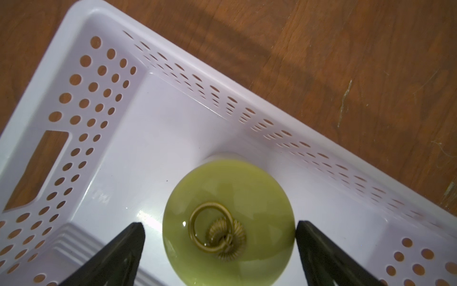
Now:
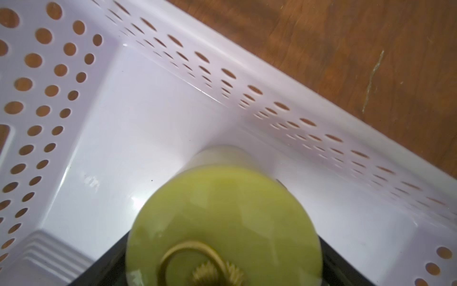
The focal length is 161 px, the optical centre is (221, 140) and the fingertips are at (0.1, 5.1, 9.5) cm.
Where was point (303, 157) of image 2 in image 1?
[290, 163]
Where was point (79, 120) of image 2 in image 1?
[111, 130]
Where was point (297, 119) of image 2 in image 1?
[280, 131]
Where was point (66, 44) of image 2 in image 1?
[114, 75]
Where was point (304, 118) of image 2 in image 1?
[284, 130]
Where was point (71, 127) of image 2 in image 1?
[105, 135]
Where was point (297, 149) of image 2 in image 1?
[286, 155]
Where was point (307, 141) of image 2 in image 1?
[291, 148]
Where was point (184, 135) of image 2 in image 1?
[195, 143]
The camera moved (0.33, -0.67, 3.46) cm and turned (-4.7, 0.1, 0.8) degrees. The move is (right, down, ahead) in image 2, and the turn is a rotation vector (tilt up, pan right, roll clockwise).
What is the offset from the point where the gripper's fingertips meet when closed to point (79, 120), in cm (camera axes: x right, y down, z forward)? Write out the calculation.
Match in image 1: (111, 130)
Lens distortion: small
With the camera's turn undone = (111, 130) rotated by (4.7, -0.1, -0.8) degrees = (109, 118)
Disparity in x = 109 - 79 = 30 px
Pixels from centre = 109 - 221 = -112 px
Depth = (focal length · move right - pixels from centre · move ahead) / disparity = (161 · 0.33 - (-112) · 3.46) / 30 = (53.13 - (-387.52)) / 30 = 440.65 / 30 = 14.7 cm
Right of the camera = (x - centre x) · depth / focal length = (79 - 221) · 14.7 / 161 = -13.0 cm
Down from the camera = (y - centre y) · depth / focal length = (120 - 140) · 14.7 / 161 = -1.8 cm
Offset = (right, down, depth) - fingertips = (-13.0, -1.8, 14.7) - (0.1, 5.1, 9.5) = (-13.1, -6.9, 5.2) cm
Is that point where the fingertips would close? no
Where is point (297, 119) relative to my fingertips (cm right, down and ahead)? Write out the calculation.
Match in image 1: (280, 131)
Lens distortion: small
With the camera's turn undone = (280, 131) rotated by (4.7, -0.1, -0.8) degrees = (280, 117)
Disparity in x = 280 - 297 = -17 px
Pixels from centre = 280 - 221 = 59 px
Depth = (focal length · move right - pixels from centre · move ahead) / disparity = (161 · 0.33 - 59 · 3.46) / (-17) = (53.13 - 204.14) / (-17) = -151.01 / (-17) = 8.9 cm
Right of the camera = (x - centre x) · depth / focal length = (297 - 221) · 8.9 / 161 = 4.2 cm
Down from the camera = (y - centre y) · depth / focal length = (119 - 140) · 8.9 / 161 = -1.2 cm
Offset = (right, down, depth) - fingertips = (4.2, -1.2, 8.9) - (0.1, 5.1, 9.5) = (4.1, -6.3, -0.6) cm
Is that point where the fingertips would close? no
